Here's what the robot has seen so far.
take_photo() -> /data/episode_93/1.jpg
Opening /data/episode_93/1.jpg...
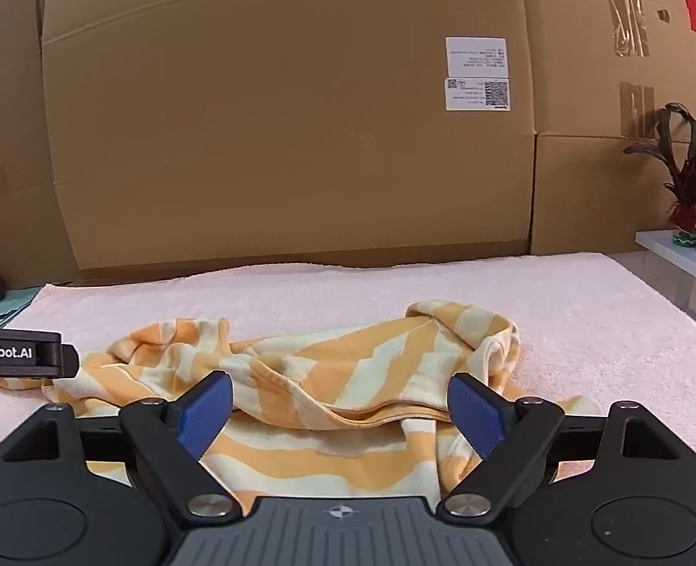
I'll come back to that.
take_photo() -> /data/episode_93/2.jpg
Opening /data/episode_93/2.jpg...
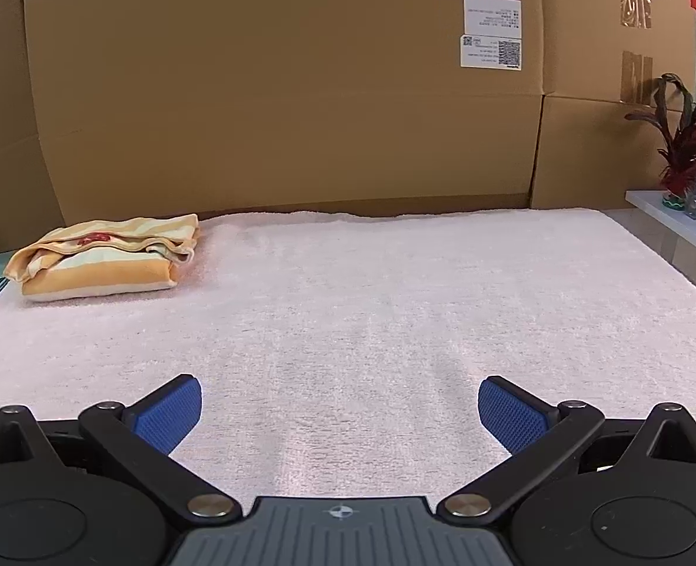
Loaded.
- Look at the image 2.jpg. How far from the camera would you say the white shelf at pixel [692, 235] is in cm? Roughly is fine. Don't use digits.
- forty-three centimetres
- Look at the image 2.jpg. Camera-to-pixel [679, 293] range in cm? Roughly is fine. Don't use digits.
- thirty-four centimetres
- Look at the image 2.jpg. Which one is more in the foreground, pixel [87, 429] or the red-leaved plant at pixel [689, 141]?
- pixel [87, 429]
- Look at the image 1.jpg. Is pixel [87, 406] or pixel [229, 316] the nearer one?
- pixel [87, 406]
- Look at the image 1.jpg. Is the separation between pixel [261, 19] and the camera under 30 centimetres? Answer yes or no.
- no
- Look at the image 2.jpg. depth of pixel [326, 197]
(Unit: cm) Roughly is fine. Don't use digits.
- fifty-three centimetres
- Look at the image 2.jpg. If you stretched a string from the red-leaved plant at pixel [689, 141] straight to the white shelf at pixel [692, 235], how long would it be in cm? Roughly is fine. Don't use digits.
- thirteen centimetres
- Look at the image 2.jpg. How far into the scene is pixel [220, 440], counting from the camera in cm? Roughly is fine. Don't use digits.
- twenty-five centimetres
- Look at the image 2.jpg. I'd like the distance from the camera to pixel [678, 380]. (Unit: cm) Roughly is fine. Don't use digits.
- twenty-five centimetres
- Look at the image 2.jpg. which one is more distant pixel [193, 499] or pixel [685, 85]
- pixel [685, 85]
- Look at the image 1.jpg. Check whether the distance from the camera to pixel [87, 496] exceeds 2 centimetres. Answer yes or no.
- yes
